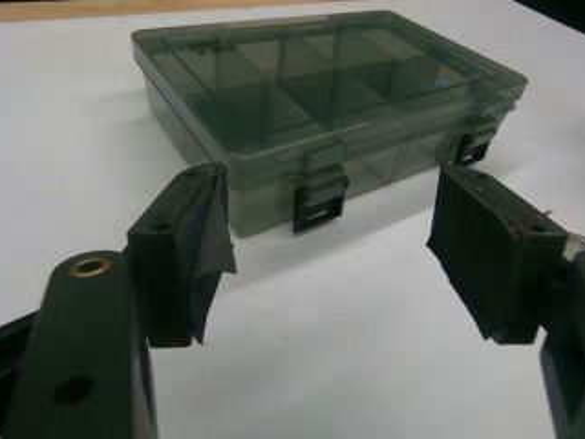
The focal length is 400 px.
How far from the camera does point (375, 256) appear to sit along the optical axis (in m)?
0.188

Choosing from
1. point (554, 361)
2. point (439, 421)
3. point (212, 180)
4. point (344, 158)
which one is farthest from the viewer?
point (344, 158)

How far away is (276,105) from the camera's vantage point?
0.652ft

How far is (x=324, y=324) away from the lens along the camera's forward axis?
0.522ft

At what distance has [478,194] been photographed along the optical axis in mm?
88

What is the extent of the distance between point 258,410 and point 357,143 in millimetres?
119

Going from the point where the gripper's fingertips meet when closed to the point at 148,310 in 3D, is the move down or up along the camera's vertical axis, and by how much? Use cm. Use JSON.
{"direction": "down", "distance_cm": 2.3}

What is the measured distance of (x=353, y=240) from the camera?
7.64 inches

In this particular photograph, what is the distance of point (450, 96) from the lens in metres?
0.211

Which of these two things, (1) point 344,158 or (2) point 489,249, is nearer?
(2) point 489,249

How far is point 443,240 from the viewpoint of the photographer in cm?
10.2

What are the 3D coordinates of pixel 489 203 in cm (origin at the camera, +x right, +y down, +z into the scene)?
(4.2, -0.3, 8.3)

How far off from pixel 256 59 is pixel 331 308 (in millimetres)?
172

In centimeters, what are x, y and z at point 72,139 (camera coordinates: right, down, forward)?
(-12.1, -4.4, 22.4)

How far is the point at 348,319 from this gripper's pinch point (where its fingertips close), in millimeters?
72

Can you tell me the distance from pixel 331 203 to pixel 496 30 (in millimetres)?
434

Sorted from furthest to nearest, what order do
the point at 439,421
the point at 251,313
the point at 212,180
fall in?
the point at 251,313 → the point at 439,421 → the point at 212,180

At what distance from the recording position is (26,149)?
0.702ft

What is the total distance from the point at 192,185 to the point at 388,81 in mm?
200

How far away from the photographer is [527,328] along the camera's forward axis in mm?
78

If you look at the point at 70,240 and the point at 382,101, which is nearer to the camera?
the point at 70,240

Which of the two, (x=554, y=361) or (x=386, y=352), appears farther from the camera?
(x=386, y=352)

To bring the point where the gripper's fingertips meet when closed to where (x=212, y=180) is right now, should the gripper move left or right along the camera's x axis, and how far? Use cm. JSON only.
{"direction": "left", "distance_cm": 3.0}

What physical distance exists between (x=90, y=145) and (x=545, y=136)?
12.43 inches

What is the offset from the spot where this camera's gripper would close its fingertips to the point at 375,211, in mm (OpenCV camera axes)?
(35, 0, 104)

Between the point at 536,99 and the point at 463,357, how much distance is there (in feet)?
0.955

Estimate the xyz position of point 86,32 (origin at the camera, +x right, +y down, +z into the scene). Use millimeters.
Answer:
(-165, -151, 325)
